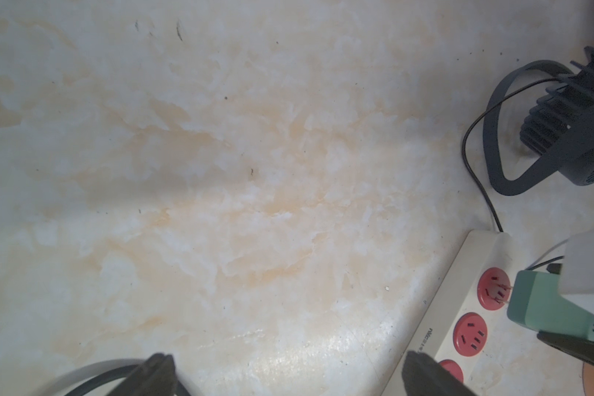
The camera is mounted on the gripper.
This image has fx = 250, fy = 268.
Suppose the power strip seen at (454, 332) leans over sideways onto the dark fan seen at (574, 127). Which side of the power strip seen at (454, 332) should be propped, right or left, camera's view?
Right
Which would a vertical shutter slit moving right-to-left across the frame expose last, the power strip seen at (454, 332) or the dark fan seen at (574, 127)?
The power strip
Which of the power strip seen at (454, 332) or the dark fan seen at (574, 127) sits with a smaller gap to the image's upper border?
The dark fan
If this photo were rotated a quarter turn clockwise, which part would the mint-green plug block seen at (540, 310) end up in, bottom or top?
Bottom
